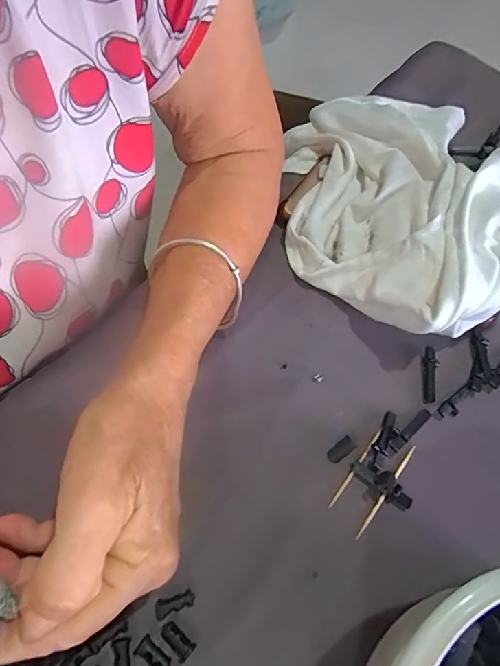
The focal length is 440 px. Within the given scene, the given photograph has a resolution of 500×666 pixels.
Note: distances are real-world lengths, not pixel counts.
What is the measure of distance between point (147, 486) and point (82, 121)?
164 mm

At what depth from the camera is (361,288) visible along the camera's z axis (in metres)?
0.280

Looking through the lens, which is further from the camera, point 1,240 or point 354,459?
point 354,459

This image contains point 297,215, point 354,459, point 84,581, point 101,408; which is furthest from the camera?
point 297,215

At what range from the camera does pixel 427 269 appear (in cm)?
25.8

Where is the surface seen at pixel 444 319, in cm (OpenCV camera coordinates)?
(10.8, -0.7, 24.4)

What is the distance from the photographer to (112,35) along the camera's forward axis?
182 mm

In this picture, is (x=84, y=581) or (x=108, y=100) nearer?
(x=84, y=581)

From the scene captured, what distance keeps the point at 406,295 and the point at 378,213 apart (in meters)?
0.075

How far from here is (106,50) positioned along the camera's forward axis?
186 millimetres

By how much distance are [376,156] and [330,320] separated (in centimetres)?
13.3

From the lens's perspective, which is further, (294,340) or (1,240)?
(294,340)

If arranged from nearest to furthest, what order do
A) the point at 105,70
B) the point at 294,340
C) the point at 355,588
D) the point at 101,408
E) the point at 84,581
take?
the point at 84,581 < the point at 101,408 < the point at 105,70 < the point at 355,588 < the point at 294,340

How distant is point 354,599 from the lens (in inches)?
8.66

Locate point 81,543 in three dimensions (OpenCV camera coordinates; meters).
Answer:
(-0.058, 0.072, 0.150)

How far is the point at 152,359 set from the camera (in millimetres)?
195

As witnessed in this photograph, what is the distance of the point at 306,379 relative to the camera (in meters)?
0.269

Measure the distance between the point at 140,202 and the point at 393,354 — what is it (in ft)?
0.611

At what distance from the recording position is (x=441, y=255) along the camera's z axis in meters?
0.260

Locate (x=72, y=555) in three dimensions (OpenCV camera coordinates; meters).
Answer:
(-0.060, 0.075, 0.149)

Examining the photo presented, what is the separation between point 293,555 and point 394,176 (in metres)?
0.254

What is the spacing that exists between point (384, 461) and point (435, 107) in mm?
311

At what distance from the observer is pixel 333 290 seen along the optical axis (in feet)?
0.962
